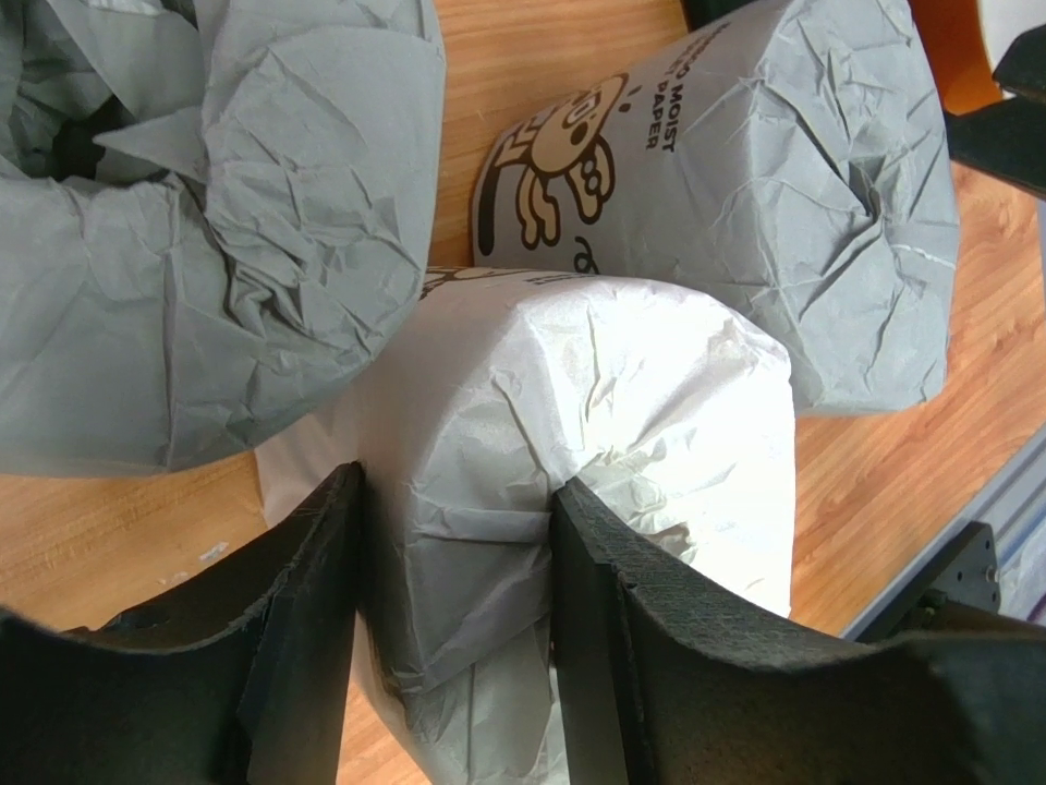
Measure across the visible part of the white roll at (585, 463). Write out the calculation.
True span: about 9.5 cm
Opposite edges: (375, 625), (760, 330)
Apparent span = sqrt((760 - 375)^2 + (625 - 330)^2) = 485 px
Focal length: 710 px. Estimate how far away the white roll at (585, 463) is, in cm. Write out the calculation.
Distance = focal length * true span / apparent span = 710 * 9.5 / 485 = 13.9 cm
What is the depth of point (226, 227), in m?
0.08
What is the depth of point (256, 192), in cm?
8.2
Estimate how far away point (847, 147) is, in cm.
16.2
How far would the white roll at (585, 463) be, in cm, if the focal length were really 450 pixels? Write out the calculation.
Distance = focal length * true span / apparent span = 450 * 9.5 / 485 = 8.8 cm
